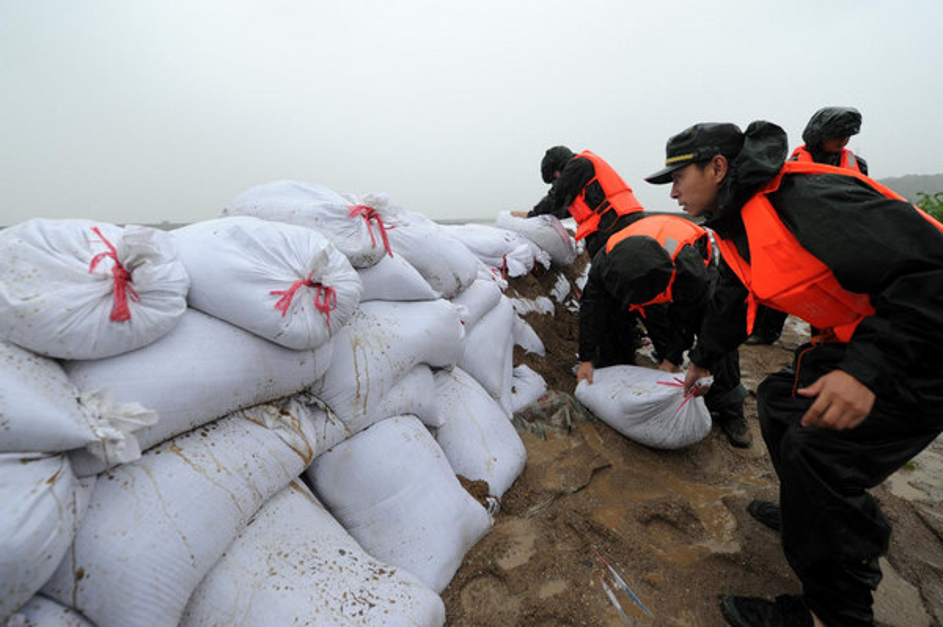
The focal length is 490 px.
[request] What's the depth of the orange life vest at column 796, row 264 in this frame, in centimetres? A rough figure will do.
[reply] approx. 113 cm
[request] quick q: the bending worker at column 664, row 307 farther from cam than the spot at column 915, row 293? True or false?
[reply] true
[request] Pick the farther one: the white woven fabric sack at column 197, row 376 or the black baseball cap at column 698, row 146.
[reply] the black baseball cap
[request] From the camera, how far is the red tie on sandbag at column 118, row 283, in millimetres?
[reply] approx. 967 mm
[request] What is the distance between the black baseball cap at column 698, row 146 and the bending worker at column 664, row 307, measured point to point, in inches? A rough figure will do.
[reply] approx. 37 in
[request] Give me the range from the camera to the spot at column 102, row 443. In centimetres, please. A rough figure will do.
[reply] approx. 89 cm
